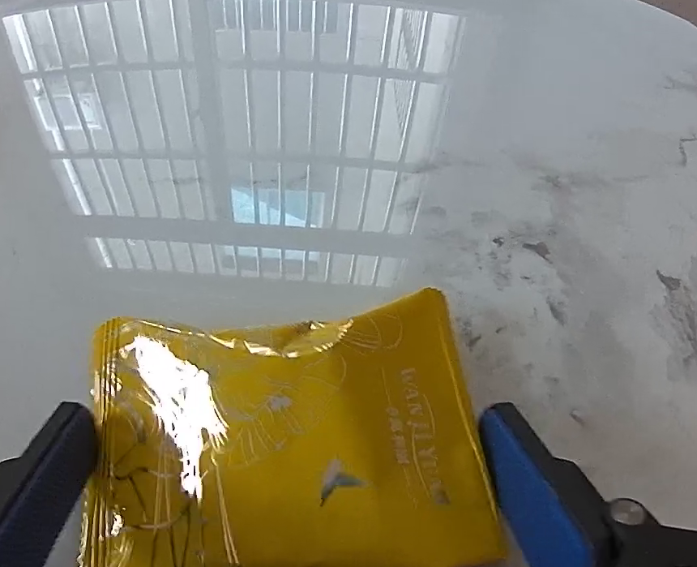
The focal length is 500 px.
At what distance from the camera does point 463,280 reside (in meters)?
0.150

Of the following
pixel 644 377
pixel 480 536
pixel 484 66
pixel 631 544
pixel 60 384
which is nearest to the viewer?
pixel 631 544

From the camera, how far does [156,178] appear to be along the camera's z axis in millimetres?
163

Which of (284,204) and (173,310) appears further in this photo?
(284,204)

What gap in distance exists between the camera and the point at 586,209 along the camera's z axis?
176 millimetres

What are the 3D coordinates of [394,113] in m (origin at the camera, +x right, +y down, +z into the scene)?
(0.020, -0.070, 0.197)

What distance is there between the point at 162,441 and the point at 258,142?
11.9 cm

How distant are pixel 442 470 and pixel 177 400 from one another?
5.9 centimetres

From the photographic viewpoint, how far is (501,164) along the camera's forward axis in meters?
0.185

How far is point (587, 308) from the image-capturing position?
0.148 metres

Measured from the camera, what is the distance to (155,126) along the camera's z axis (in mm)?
180

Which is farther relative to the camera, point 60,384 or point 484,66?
point 484,66

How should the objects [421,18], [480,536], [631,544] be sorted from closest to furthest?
[631,544] < [480,536] < [421,18]

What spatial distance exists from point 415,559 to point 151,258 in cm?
11.1

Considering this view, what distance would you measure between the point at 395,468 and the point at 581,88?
0.229m

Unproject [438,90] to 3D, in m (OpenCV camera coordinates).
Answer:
(0.043, -0.087, 0.212)

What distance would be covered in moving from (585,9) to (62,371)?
0.411 meters

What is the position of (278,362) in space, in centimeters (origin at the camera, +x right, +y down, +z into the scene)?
(-1.5, 1.7, 10.8)

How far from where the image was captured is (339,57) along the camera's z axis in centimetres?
22.2

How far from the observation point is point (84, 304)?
0.428ft

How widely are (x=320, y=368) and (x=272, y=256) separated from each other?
51mm

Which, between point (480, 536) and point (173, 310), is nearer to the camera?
point (480, 536)

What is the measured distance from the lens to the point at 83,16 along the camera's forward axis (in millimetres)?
245
